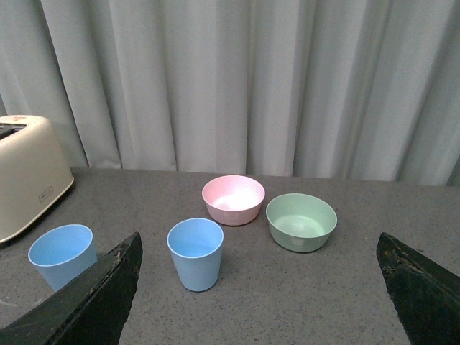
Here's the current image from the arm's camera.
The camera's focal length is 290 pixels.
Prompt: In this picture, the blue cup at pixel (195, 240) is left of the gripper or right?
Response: Confirmed: left.

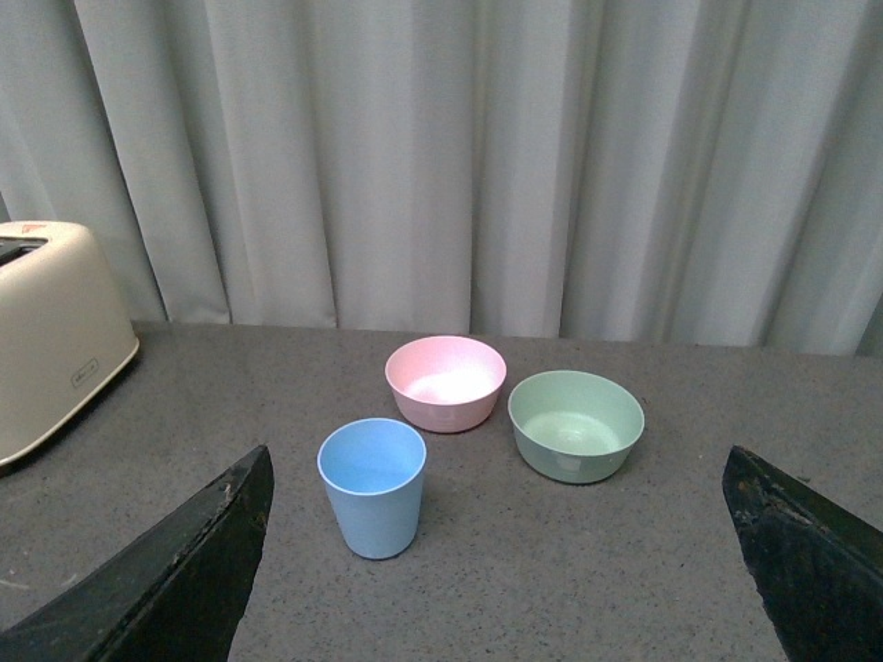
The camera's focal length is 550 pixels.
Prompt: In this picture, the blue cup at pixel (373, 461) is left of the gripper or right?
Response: Confirmed: left.

